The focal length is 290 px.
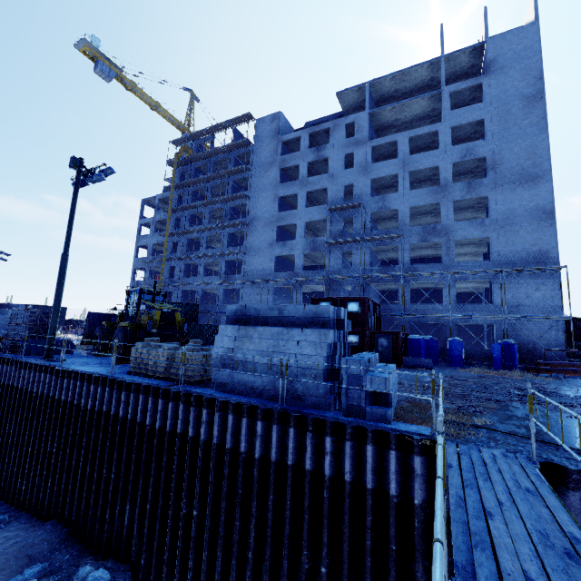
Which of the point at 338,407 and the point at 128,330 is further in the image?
the point at 128,330

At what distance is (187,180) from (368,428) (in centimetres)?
4612

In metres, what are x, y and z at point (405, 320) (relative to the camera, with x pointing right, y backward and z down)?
(11.43, -28.92, 2.94)

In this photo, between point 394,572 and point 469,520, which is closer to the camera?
point 469,520

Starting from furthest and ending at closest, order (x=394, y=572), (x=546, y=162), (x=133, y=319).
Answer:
(x=546, y=162)
(x=133, y=319)
(x=394, y=572)

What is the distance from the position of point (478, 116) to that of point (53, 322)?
38.7 metres

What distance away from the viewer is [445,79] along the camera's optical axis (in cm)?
3394

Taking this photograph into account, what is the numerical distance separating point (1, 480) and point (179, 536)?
11.9m

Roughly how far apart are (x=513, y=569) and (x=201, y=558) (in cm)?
895

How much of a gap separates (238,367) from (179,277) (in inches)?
1504

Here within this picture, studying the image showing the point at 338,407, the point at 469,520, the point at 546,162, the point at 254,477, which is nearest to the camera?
the point at 469,520

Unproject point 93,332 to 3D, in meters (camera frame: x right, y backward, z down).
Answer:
(-13.18, -19.39, 2.82)

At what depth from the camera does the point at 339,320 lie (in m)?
9.45

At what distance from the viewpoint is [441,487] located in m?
1.61

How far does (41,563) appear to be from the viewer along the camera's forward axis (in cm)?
986

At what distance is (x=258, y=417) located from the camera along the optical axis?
805 cm

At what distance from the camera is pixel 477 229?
27.2 meters

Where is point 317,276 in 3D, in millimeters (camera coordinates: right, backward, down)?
(3134, -34000, -1647)

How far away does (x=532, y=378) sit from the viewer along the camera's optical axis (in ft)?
61.3

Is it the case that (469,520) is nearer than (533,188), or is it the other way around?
(469,520)

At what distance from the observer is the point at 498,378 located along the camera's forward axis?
58.3 feet

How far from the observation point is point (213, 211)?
148ft

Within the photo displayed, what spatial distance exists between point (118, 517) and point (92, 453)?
2569 mm
